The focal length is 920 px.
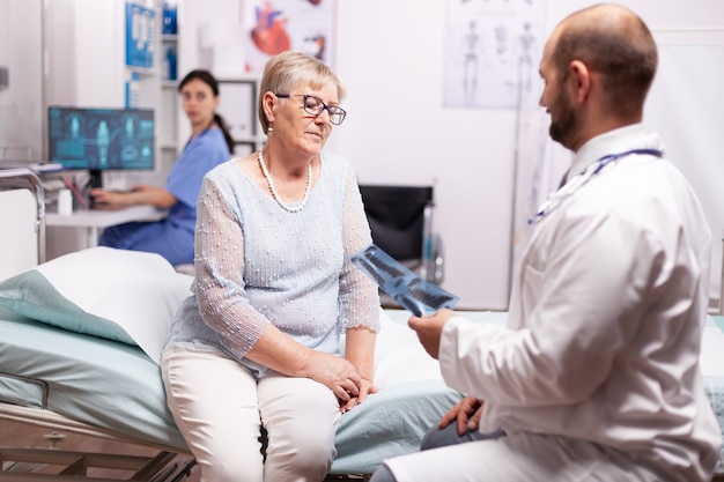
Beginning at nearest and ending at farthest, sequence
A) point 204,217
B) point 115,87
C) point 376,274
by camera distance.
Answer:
point 376,274 → point 204,217 → point 115,87

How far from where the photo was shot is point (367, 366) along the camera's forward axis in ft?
6.89

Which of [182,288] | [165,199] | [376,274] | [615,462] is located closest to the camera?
[615,462]

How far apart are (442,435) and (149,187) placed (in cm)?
295

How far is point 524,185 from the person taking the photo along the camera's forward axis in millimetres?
5516

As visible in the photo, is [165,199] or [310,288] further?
[165,199]

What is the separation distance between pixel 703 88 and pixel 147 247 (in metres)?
2.41

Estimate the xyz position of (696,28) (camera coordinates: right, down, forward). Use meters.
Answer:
(1.18, -0.75, 3.26)

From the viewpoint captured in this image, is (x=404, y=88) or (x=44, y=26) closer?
(x=44, y=26)

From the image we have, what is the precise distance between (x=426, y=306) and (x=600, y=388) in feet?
1.10

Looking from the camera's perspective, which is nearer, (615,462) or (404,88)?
(615,462)

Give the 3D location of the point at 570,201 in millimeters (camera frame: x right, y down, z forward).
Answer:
(286, -54, 1268)

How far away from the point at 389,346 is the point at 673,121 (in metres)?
1.62

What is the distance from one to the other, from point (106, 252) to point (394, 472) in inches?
56.2

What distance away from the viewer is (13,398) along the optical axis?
2.04 m

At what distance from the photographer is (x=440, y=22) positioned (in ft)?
18.3

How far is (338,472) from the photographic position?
6.35 ft

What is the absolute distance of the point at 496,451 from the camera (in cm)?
134

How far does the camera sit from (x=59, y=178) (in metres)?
4.26

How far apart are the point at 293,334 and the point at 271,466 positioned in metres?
0.34

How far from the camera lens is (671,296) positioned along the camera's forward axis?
4.07ft

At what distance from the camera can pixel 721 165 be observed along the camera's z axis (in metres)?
3.38

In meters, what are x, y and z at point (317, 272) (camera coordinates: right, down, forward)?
(-0.10, 0.07, 2.08)
